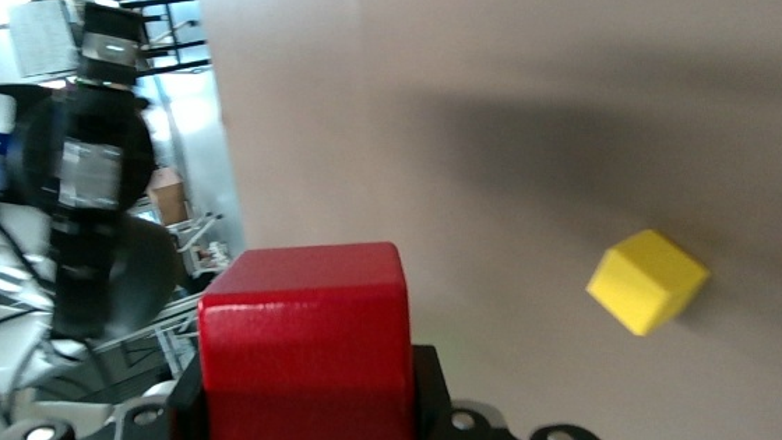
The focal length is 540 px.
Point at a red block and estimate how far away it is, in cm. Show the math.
Location: (305, 326)
Edges: (203, 374), (411, 362)
Apparent size = √((411 - 203)² + (374 - 362)²) = 208 px
True size ≈ 5.0 cm
Distance from the camera = focal length · true size / apparent size = 540 · 5.0 / 208 = 13.0 cm
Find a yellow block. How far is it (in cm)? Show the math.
Location: (645, 281)
Edges: (616, 316), (673, 245)
Apparent size = √((673 - 616)² + (316 - 245)²) = 91 px
True size ≈ 6.5 cm
Distance from the camera = focal length · true size / apparent size = 540 · 6.5 / 91 = 38.6 cm
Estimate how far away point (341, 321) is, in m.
0.125
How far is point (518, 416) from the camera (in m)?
0.618
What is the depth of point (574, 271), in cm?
48.7
